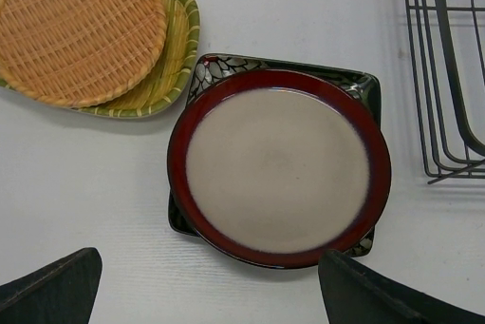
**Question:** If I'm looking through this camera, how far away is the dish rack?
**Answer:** 40.9 cm

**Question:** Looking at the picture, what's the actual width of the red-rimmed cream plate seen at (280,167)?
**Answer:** 20.0 cm

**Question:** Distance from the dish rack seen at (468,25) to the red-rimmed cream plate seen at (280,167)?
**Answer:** 28.2 cm

